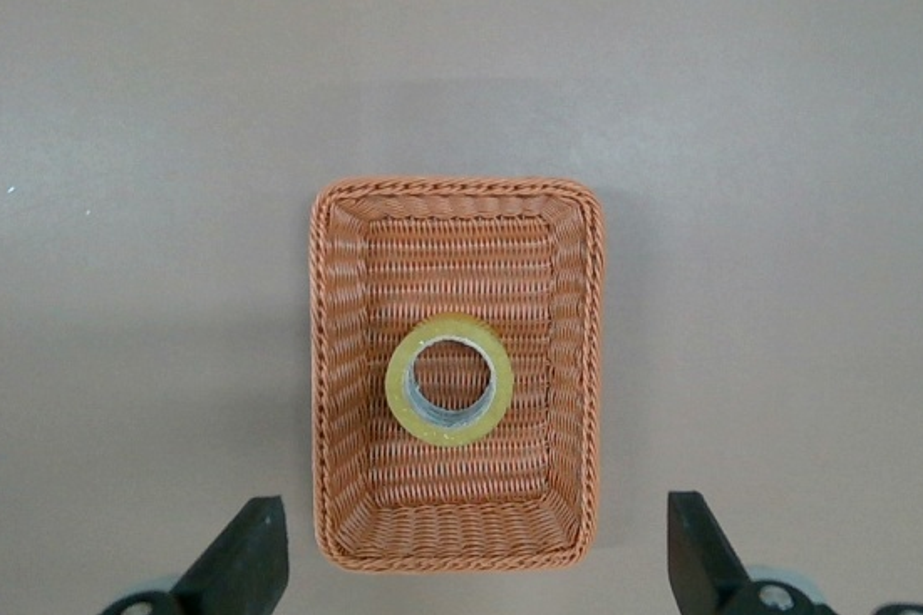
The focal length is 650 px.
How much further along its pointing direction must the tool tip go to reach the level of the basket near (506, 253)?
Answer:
44.5cm or so.
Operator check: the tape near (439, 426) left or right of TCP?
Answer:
Pretty sure it's left.
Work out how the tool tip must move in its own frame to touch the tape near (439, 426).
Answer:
The gripper should go 5.7cm left, 12.7cm down and 40.0cm forward.
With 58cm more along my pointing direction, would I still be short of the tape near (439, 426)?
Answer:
No.
